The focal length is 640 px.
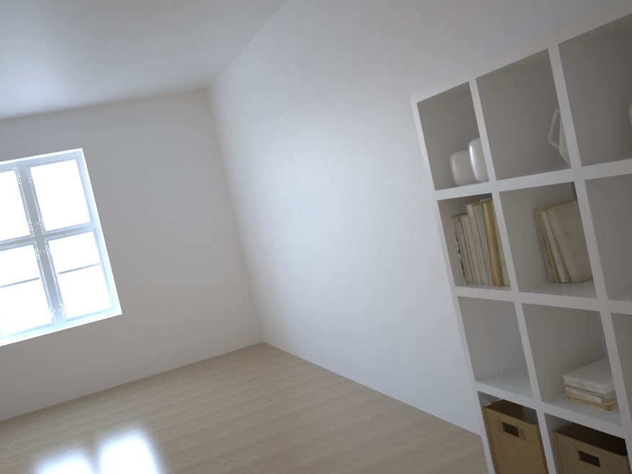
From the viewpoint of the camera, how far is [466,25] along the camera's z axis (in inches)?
110

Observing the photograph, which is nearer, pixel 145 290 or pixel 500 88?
pixel 500 88

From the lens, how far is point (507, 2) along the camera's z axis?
2.54 metres

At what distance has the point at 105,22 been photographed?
403 centimetres

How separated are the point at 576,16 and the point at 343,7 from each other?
174 centimetres

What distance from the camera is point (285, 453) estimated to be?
3768mm

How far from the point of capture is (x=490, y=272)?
256 centimetres

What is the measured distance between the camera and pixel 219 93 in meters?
6.41

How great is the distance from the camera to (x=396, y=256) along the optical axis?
384 centimetres

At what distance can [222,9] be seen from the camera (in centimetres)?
431

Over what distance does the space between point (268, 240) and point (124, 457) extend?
7.94 feet

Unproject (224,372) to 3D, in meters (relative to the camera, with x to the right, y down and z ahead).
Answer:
(-0.86, 1.27, 6.00)

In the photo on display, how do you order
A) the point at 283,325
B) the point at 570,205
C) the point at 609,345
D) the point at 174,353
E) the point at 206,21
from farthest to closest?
the point at 174,353 → the point at 283,325 → the point at 206,21 → the point at 570,205 → the point at 609,345

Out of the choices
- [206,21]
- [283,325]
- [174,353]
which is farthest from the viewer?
[174,353]

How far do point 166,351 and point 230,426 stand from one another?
237cm

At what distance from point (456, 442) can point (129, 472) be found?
2.03m

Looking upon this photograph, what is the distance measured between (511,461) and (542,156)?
48.5 inches

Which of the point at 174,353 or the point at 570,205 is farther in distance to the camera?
the point at 174,353

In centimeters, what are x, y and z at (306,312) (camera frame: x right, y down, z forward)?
(-9, 64, 552)

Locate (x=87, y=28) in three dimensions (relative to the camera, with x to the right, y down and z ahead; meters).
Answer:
(-1.46, -1.33, 4.06)

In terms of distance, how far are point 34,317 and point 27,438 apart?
148cm

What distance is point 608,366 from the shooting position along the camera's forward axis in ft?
7.54

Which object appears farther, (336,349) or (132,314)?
(132,314)
